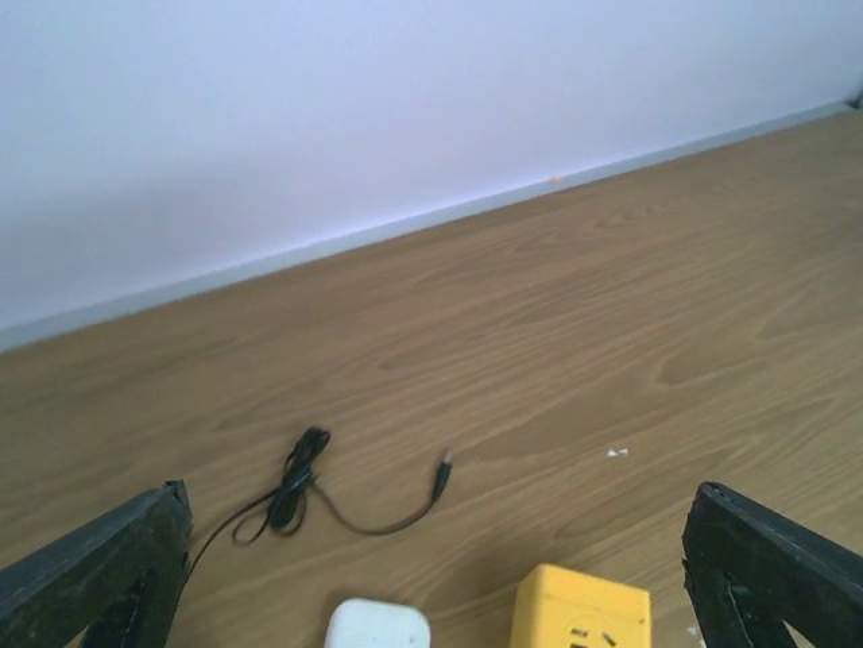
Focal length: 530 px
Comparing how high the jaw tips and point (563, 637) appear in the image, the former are higher.
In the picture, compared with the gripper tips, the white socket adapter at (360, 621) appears lower.
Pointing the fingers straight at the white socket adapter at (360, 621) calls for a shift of 38 millimeters to the left and 196 millimeters down.
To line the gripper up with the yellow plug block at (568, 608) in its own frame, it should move 68 millimeters to the right and 165 millimeters down.
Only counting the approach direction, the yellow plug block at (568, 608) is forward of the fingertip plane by 105 millimeters.
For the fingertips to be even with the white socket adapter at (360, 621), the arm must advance 120 millimeters.
